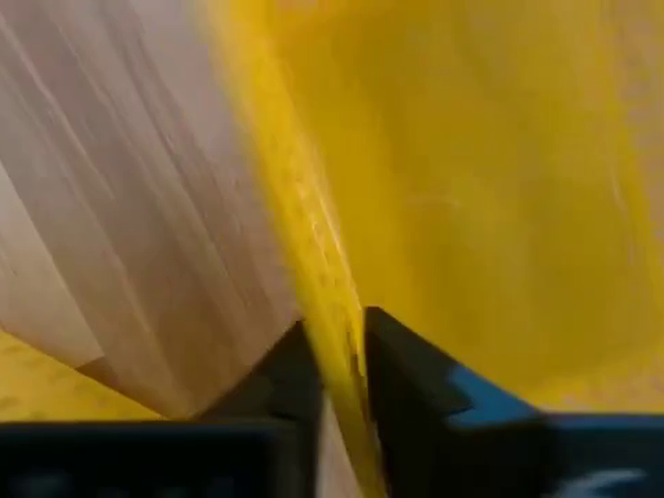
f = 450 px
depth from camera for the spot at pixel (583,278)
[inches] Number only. 5.4
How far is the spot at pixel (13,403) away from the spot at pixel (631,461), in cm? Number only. 11.1
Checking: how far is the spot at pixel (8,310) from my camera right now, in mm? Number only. 126
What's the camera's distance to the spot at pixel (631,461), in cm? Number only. 3.7
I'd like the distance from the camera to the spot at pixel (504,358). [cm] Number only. 13.6
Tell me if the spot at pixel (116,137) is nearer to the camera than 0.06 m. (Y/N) N
